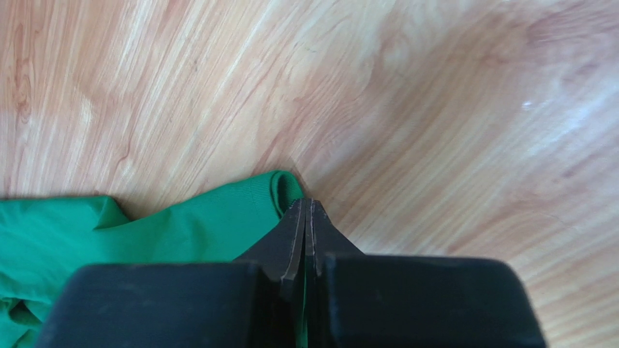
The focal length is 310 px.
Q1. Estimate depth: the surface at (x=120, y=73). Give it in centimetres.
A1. 19.6 centimetres

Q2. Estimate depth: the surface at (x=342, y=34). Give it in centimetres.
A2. 13.0 centimetres

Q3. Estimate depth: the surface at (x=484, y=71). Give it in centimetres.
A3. 11.2 centimetres

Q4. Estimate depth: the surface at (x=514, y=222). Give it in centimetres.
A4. 12.0 centimetres

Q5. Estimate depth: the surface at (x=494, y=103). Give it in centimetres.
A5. 11.3 centimetres

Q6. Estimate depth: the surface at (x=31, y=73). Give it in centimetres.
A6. 24.0 centimetres

